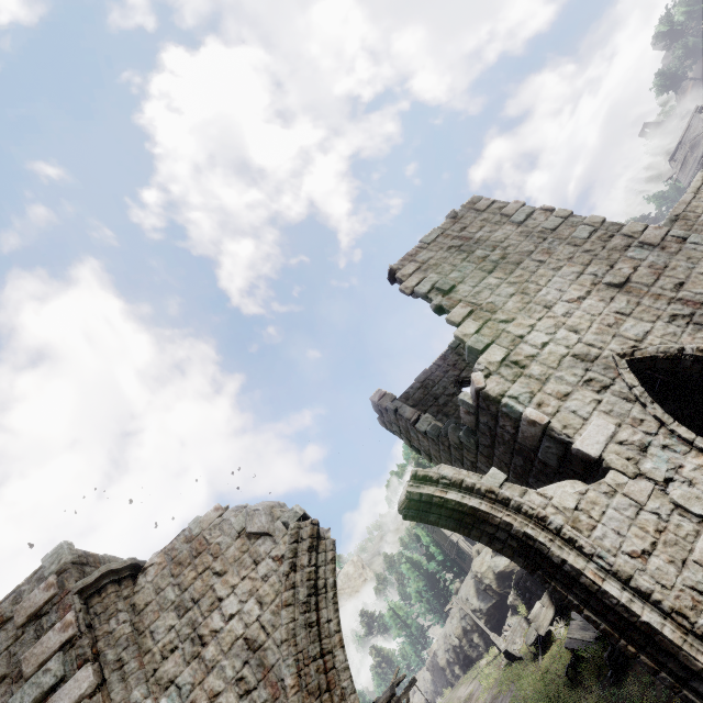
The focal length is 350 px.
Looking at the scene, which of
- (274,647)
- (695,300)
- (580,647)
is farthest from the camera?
(580,647)

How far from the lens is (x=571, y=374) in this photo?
6.33 metres

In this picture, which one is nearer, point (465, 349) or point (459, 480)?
point (459, 480)

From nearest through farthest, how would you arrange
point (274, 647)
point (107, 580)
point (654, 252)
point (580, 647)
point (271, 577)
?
point (274, 647), point (271, 577), point (107, 580), point (654, 252), point (580, 647)

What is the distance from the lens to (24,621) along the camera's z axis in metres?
5.51

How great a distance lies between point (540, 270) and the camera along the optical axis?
26.8 feet

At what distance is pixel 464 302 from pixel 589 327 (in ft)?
8.18

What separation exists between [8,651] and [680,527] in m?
9.80

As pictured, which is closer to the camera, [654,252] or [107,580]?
[107,580]

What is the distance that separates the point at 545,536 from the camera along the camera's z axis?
4789 millimetres

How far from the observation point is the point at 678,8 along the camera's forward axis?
78562mm

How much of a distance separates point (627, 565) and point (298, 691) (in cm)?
445

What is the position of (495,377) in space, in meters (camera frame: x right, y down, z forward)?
(2.74, 0.49, 6.67)

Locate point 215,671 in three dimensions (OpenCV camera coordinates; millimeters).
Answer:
(-1872, 4419, 4852)

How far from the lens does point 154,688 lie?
16.1ft

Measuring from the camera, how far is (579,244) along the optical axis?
27.6 feet

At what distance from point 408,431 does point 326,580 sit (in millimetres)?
6638

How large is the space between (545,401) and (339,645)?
16.2 ft

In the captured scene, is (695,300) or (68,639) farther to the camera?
(695,300)

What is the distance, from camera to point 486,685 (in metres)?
23.3

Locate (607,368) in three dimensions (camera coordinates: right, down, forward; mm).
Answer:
(4541, 301, 6223)

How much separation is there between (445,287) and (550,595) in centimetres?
2168

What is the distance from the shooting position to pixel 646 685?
10289 mm
